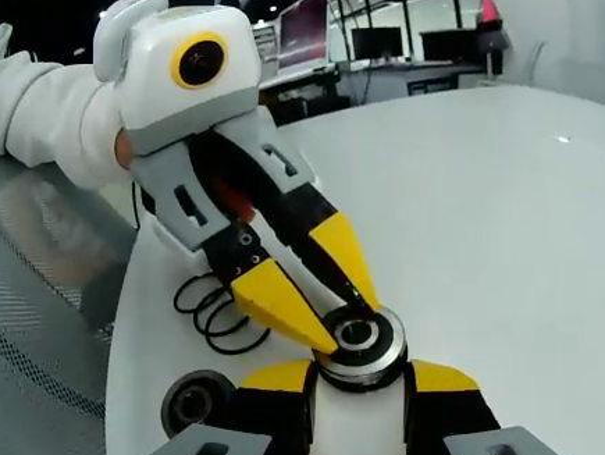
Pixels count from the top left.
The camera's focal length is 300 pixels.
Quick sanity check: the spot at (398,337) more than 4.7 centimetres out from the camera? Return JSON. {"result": true}
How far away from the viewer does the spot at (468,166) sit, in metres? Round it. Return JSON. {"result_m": 0.28}
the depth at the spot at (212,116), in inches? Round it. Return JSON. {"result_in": 5}
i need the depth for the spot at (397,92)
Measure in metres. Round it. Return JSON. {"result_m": 1.91}
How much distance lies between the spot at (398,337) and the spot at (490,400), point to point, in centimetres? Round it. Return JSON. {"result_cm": 5}
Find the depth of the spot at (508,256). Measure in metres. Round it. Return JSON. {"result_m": 0.16}
